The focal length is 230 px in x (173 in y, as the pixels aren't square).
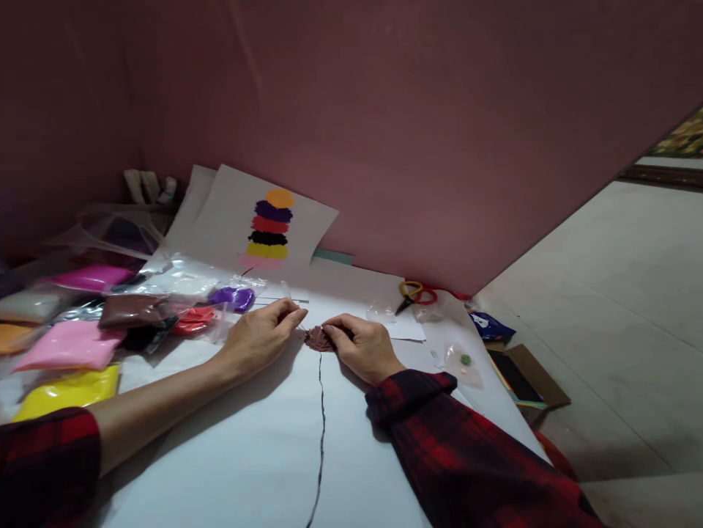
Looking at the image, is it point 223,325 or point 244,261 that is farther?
point 244,261

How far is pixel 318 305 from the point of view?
0.386 meters

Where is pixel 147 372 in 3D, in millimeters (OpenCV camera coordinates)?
(-203, 144, 235)

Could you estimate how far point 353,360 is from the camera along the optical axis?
272 millimetres

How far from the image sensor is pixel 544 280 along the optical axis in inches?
52.27

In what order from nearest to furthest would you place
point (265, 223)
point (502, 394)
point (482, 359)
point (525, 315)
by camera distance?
point (502, 394), point (482, 359), point (265, 223), point (525, 315)

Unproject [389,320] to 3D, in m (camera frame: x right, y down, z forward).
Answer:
(0.065, 0.130, 0.399)

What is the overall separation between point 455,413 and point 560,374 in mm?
1409

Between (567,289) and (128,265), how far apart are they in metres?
1.765

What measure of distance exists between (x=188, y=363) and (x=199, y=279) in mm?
146

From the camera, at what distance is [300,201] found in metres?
0.441

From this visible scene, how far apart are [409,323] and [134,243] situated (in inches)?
18.49

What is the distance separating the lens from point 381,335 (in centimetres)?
28.7

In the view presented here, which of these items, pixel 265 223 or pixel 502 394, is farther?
pixel 265 223

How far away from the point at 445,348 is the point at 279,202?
44.9 cm

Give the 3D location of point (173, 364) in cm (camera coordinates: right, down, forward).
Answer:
(-18.9, 14.1, 25.0)

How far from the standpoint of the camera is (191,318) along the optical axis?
0.286m

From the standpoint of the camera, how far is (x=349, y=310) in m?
0.390

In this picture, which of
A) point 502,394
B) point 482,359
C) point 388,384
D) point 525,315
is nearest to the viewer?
point 388,384

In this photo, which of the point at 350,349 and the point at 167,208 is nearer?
the point at 350,349

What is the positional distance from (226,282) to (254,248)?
113 mm

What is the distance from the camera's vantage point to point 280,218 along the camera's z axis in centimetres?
45.5

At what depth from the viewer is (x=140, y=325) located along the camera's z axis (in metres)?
0.239
